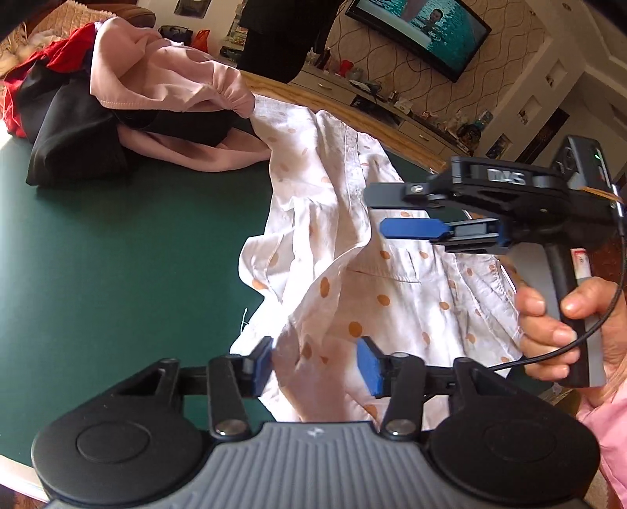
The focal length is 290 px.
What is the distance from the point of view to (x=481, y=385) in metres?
0.08

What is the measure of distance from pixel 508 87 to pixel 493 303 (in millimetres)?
3099

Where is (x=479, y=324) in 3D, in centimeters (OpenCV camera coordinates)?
(19.9, 6.7, 31.5)

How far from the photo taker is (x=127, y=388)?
6.9 centimetres

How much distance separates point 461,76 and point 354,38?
1.09 meters

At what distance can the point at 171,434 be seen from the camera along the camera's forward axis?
52 millimetres

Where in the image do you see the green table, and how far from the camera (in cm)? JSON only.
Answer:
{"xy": [117, 251], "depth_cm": 17.3}

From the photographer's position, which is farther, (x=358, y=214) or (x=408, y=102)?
(x=408, y=102)

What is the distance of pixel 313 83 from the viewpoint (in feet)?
5.67

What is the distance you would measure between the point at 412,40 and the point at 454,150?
3.478 ft

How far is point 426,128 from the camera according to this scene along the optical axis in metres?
2.08

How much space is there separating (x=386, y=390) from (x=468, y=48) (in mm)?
2829

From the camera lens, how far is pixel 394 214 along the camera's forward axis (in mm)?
378

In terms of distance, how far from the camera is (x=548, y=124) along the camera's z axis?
2.55 metres

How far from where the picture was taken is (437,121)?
2.28 meters

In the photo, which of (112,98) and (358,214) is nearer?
(112,98)

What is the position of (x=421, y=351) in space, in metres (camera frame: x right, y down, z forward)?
(0.092, 0.073, 0.240)

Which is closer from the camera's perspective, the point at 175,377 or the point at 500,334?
the point at 175,377
